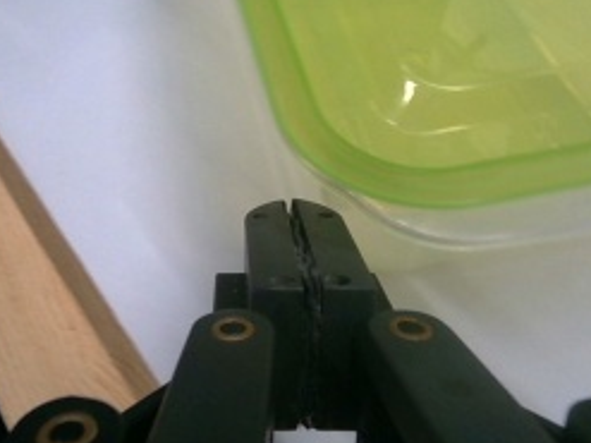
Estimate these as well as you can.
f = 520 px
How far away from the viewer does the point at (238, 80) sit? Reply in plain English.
From the viewpoint of this photo, the point at (238, 80) is 15.7 centimeters away.

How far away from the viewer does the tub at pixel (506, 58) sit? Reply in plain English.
From the viewpoint of this photo, the tub at pixel (506, 58) is 17.7 centimeters away.

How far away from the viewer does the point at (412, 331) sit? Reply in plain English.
From the viewpoint of this photo, the point at (412, 331) is 7.1 centimeters away.

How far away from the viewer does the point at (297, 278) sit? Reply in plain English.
From the viewpoint of this photo, the point at (297, 278) is 7.7 centimeters away.

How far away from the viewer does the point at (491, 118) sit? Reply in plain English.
From the viewpoint of this photo, the point at (491, 118) is 16.7 centimeters away.

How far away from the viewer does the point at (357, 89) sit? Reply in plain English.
From the viewpoint of this photo, the point at (357, 89) is 16.8 centimeters away.

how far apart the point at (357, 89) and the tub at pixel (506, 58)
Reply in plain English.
The real-world distance between the point at (357, 89) and the tub at pixel (506, 58) is approximately 5.2 centimeters.

